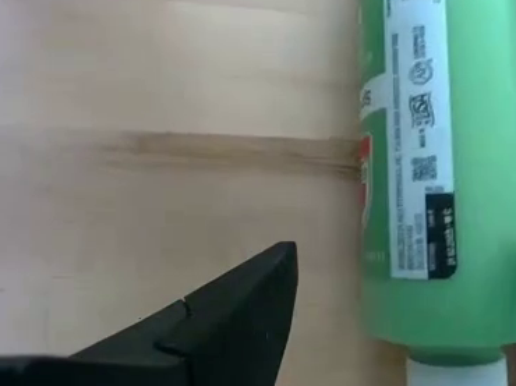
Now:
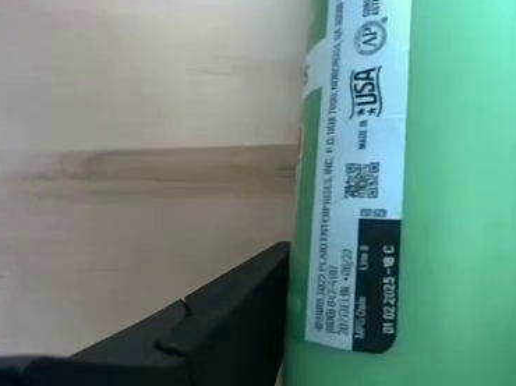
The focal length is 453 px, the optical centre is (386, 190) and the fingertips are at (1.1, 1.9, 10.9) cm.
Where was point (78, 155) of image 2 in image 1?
[142, 135]
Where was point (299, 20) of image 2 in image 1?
[323, 44]
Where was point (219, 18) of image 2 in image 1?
[258, 39]
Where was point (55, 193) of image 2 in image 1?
[123, 163]
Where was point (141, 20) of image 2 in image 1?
[193, 36]
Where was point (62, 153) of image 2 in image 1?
[129, 133]
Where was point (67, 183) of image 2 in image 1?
[134, 156]
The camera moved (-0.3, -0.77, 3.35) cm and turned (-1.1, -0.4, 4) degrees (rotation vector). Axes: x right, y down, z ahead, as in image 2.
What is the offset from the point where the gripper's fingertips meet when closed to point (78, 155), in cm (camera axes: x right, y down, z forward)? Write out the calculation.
Same point in image 1: (142, 135)
Lens distortion: small
With the camera's turn undone = (142, 135) rotated by (1.1, 0.4, -4) degrees = (142, 143)
Parallax in x = 142 - 78 = 64 px
Pixels from centre = 142 - 386 = -244 px
Depth = (focal length * move right - pixels from centre * move ahead) / parallax = (453 * (-0.3) - (-244) * 3.35) / 64 = (-135.9 - (-817.4)) / 64 = 681.5 / 64 = 10.6 cm
Right of the camera = (x - centre x) * depth / focal length = (78 - 386) * 10.6 / 453 = -7.2 cm
Down from the camera = (y - centre y) * depth / focal length = (155 - 190) * 10.6 / 453 = -0.8 cm
From the fingertips = (right, down, depth) - fingertips = (-7.2, -0.8, 10.6) - (1.1, 1.9, 10.9) = (-8.3, -2.7, -0.3) cm
Between the fingers? no
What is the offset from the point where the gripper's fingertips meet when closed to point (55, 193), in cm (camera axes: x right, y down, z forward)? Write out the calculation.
Same point in image 1: (123, 163)
Lens distortion: small
With the camera's turn undone = (123, 163) rotated by (1.1, 0.4, -4) degrees = (125, 173)
Parallax in x = 125 - 55 = 70 px
Pixels from centre = 125 - 386 = -261 px
Depth = (focal length * move right - pixels from centre * move ahead) / parallax = (453 * (-0.3) - (-261) * 3.35) / 70 = (-135.9 - (-874.35)) / 70 = 738.45 / 70 = 10.5 cm
Right of the camera = (x - centre x) * depth / focal length = (55 - 386) * 10.5 / 453 = -7.7 cm
Down from the camera = (y - centre y) * depth / focal length = (193 - 190) * 10.5 / 453 = 0.1 cm
From the fingertips = (right, down, depth) - fingertips = (-7.7, 0.1, 10.5) - (1.1, 1.9, 10.9) = (-8.8, -1.8, -0.4) cm
Between the fingers? no
